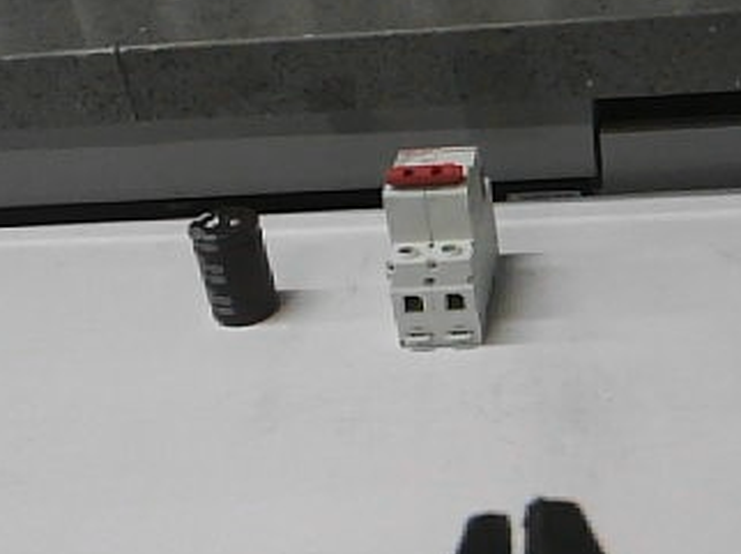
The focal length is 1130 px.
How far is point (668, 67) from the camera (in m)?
0.53
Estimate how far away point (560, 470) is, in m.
0.40
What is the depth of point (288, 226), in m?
0.58
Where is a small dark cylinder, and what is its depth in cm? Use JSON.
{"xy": [226, 233], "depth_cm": 47.9}
